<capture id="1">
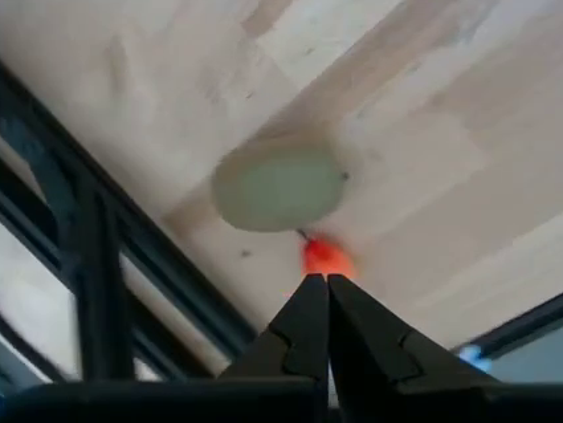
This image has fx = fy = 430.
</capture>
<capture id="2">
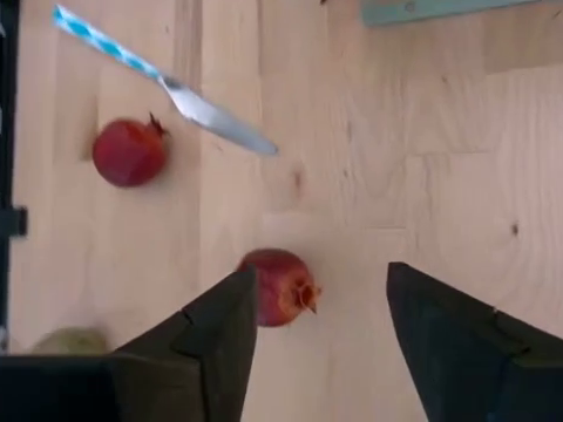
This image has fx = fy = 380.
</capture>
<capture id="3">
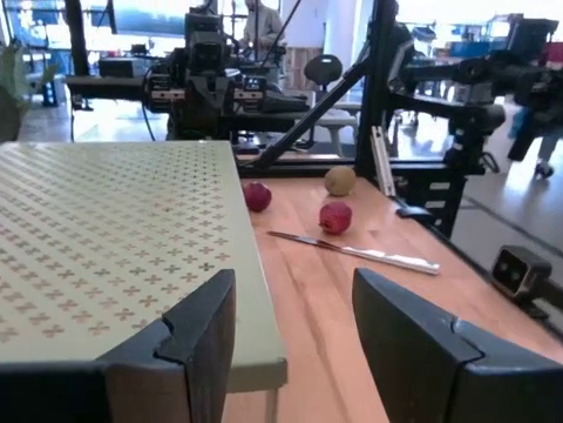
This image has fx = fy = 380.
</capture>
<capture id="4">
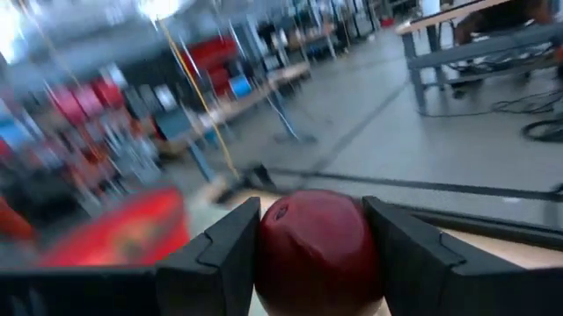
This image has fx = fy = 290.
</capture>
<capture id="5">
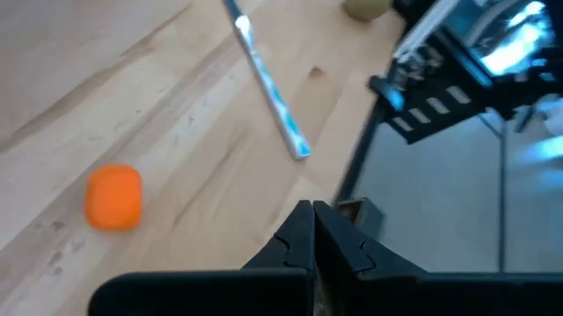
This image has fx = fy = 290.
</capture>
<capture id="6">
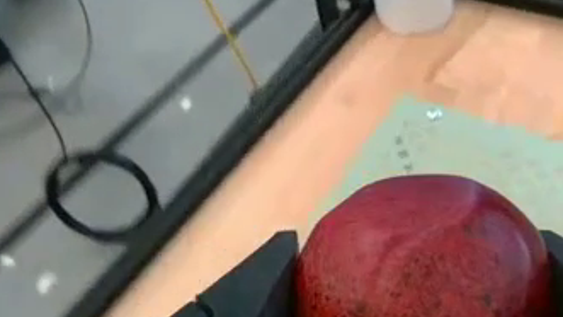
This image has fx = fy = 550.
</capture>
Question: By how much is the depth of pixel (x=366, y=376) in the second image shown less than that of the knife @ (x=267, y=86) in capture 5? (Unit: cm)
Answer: 6 cm

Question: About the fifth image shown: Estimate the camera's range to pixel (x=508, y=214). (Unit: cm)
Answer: 219 cm

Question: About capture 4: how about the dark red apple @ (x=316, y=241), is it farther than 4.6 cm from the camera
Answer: yes

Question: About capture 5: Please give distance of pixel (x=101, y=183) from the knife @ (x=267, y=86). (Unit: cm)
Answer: 18 cm

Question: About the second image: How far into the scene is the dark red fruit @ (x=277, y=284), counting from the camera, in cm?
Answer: 21 cm

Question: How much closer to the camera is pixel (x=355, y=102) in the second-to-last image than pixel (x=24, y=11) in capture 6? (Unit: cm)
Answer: 251 cm

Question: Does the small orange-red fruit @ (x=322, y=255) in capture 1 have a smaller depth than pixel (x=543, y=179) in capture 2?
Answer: no

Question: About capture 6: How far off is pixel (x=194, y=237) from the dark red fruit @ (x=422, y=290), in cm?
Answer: 46 cm

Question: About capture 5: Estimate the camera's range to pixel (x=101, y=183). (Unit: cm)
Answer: 17 cm

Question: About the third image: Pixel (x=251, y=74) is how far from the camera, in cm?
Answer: 64 cm

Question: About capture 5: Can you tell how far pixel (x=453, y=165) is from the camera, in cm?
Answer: 206 cm

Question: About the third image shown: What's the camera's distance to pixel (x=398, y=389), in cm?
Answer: 8 cm

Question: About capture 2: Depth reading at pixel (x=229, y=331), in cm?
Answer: 7 cm

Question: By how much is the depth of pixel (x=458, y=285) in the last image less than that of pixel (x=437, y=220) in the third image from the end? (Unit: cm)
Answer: 34 cm

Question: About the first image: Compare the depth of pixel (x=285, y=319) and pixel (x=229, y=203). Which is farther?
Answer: pixel (x=229, y=203)

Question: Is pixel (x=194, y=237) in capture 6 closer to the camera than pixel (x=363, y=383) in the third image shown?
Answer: no

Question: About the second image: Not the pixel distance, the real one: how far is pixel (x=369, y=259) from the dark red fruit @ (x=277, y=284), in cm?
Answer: 6 cm

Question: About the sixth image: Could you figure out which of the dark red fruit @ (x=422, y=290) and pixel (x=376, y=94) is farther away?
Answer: pixel (x=376, y=94)

